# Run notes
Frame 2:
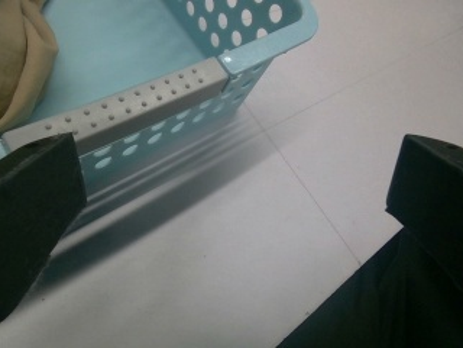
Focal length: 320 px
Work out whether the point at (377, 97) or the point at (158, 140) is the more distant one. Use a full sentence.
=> As for the point at (377, 97) and the point at (158, 140), the farther away is the point at (377, 97).
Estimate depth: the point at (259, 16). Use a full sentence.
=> The camera is separated from the point at (259, 16) by 17.4 centimetres.
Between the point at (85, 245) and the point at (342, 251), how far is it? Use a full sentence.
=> Going straight from the point at (342, 251) to the point at (85, 245) covers 15.2 centimetres.
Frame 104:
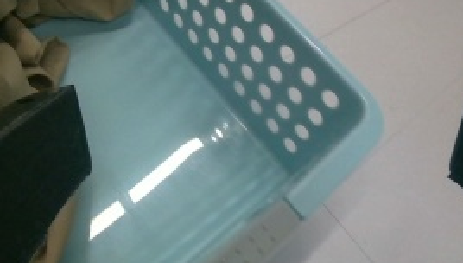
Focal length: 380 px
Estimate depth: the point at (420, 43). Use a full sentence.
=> The range from the camera to the point at (420, 43) is 31.8 centimetres.
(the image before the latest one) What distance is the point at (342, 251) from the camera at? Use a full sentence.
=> The distance from the camera to the point at (342, 251) is 20.2 centimetres.
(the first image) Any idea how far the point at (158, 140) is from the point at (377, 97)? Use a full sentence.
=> The actual distance between the point at (158, 140) and the point at (377, 97) is close to 19.5 centimetres.
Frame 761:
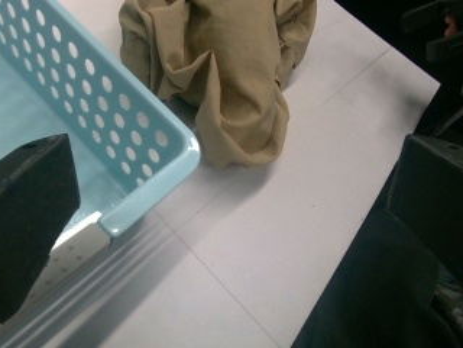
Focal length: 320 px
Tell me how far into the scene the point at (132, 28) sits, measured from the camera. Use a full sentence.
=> The distance between the lens and the point at (132, 28) is 21.5 centimetres.
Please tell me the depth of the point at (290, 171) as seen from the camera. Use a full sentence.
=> In camera coordinates, the point at (290, 171) has a depth of 29.7 centimetres.
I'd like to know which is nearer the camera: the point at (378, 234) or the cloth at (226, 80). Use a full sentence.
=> For the point at (378, 234) versus the cloth at (226, 80), closer to the camera is the cloth at (226, 80).
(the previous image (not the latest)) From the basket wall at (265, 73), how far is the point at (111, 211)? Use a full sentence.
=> The straight-line distance between the basket wall at (265, 73) and the point at (111, 211) is 10.8 centimetres.
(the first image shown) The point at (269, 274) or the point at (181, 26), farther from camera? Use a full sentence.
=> Of the pair the point at (269, 274) and the point at (181, 26), the one farther out is the point at (181, 26).
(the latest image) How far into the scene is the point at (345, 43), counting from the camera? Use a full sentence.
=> The point at (345, 43) lies at roughly 50.6 centimetres from the camera.
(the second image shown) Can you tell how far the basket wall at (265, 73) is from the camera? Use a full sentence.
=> The camera depth at the basket wall at (265, 73) is 20.1 centimetres.
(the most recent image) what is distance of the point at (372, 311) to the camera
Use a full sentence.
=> The point at (372, 311) lies at roughly 25.1 centimetres from the camera.
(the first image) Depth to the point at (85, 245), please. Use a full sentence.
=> Looking through the camera, the point at (85, 245) is about 15.6 centimetres away.
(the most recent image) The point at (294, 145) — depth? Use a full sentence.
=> The point at (294, 145) is at a depth of 32.0 centimetres.
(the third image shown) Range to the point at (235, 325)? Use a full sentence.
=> From where the picture was taken, the point at (235, 325) is about 20.0 centimetres away.
